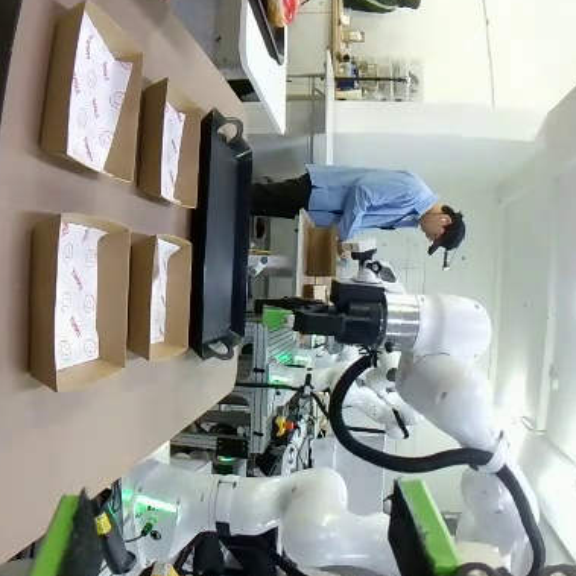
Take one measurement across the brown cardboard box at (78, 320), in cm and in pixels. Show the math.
True size ≈ 15.7 cm
Opposite edges: (76, 386), (82, 215)
Size in the image = √((82 − 76)² + (386 − 215)²) = 171 px
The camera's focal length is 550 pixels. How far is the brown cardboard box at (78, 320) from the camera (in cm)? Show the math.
Distance = focal length × true size / size in the image = 550 × 15.7 / 171 = 50.5 cm
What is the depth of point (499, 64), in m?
4.125
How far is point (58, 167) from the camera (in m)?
0.458
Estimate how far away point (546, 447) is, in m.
3.701
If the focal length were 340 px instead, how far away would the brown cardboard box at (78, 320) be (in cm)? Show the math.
Distance = focal length × true size / size in the image = 340 × 15.7 / 171 = 31.2 cm
